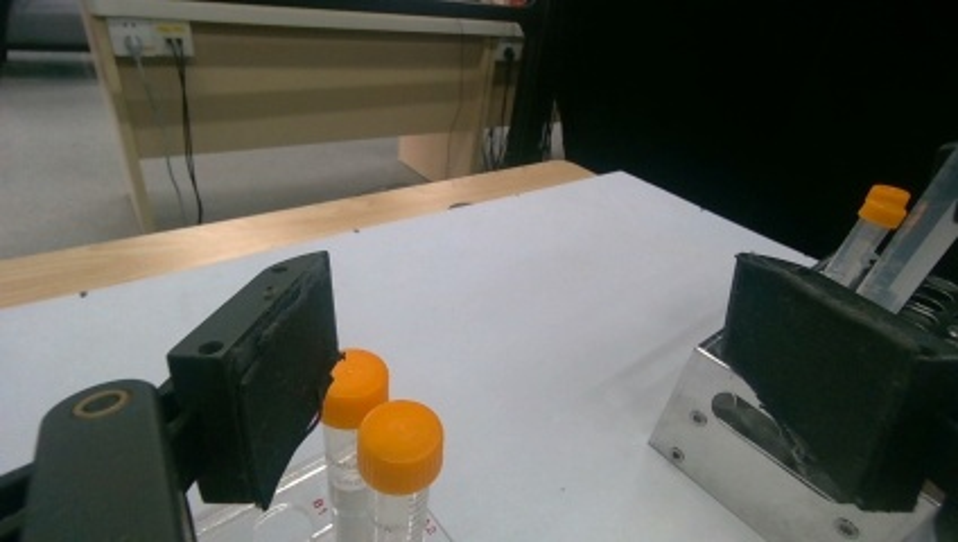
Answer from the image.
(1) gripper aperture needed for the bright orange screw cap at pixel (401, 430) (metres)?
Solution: Roughly 0.019 metres.
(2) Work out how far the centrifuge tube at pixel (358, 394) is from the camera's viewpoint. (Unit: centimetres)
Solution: Roughly 12.6 centimetres.
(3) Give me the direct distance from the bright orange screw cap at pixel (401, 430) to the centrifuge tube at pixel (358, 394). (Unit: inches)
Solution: Roughly 0.7 inches.
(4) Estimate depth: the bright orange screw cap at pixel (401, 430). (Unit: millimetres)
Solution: Roughly 117 millimetres.
